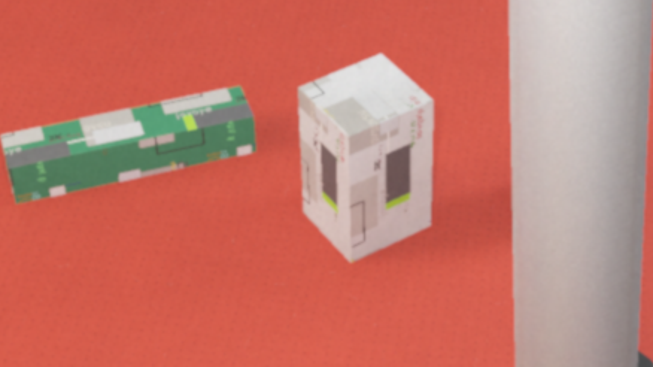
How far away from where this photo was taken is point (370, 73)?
1.238 m

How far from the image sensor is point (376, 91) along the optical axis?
1221 millimetres

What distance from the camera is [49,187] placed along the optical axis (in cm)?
132.8

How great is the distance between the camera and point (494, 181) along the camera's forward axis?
1.336 m

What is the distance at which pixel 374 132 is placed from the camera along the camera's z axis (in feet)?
3.927

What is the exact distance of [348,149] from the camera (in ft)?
3.914

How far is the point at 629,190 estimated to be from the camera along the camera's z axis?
807 millimetres

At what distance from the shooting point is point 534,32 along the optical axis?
75.4cm

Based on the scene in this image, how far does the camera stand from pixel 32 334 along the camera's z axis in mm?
1223
